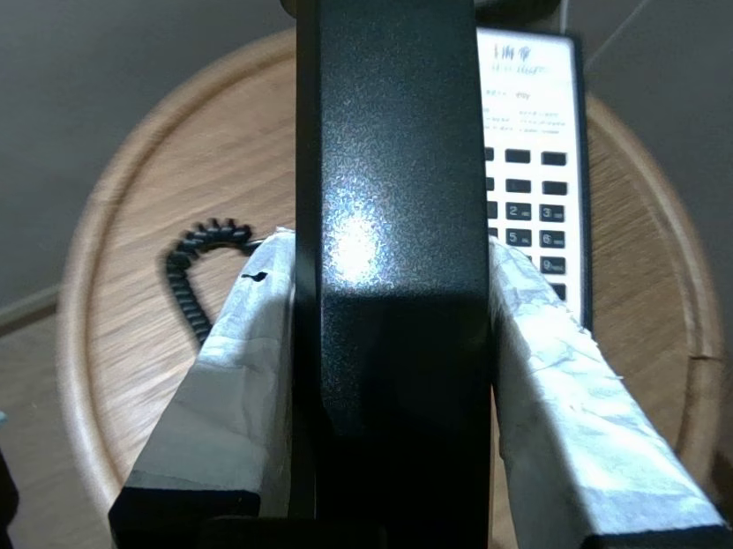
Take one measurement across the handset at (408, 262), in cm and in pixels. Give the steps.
Physical size ≈ 3.2 cm
Endpoints: (296, 268), (488, 259)
Apparent size = sqrt((488 - 296)^2 + (268 - 259)^2) = 192 px
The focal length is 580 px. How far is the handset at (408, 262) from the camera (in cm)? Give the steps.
Depth = focal length * physical size / apparent size = 580 * 3.2 / 192 = 9.7 cm
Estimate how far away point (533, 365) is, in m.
0.08
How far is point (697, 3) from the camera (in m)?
0.78
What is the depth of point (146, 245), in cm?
35.2
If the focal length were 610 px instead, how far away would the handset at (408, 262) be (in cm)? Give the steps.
Depth = focal length * physical size / apparent size = 610 * 3.2 / 192 = 10.2 cm
